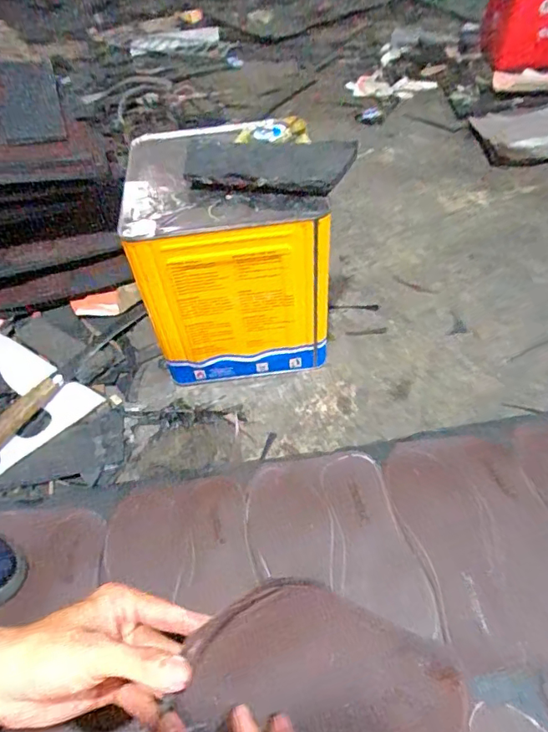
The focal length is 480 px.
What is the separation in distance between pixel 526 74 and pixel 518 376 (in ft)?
2.754

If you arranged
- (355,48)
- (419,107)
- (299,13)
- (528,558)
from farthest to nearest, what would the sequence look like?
(299,13) > (355,48) > (419,107) > (528,558)

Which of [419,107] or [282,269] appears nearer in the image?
[282,269]

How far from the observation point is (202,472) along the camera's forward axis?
613 mm

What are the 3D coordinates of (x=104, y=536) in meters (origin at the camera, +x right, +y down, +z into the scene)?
(-0.196, 0.198, 0.555)

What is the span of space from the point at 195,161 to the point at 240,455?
371mm

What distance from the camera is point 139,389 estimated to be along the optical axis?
724mm

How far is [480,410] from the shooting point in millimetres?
649

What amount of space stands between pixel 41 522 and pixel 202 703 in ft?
1.191

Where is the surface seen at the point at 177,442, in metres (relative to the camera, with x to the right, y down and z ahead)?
(-0.131, 0.105, 0.656)

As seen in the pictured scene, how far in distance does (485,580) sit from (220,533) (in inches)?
11.30

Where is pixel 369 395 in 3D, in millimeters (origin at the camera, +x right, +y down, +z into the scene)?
(135, 42, 679)

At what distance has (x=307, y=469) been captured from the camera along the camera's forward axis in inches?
23.20

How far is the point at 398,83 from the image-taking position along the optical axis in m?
1.242

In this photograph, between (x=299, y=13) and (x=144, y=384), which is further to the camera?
(x=299, y=13)

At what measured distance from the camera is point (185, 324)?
24.21 inches

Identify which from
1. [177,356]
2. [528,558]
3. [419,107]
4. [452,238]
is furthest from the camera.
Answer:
[419,107]

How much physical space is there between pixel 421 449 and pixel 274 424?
7.67 inches

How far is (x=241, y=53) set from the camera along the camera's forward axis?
1.463 metres

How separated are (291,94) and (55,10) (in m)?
1.208

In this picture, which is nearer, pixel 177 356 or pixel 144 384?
pixel 177 356

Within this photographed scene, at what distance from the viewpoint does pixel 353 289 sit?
2.680 ft

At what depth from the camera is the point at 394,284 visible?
0.818 metres
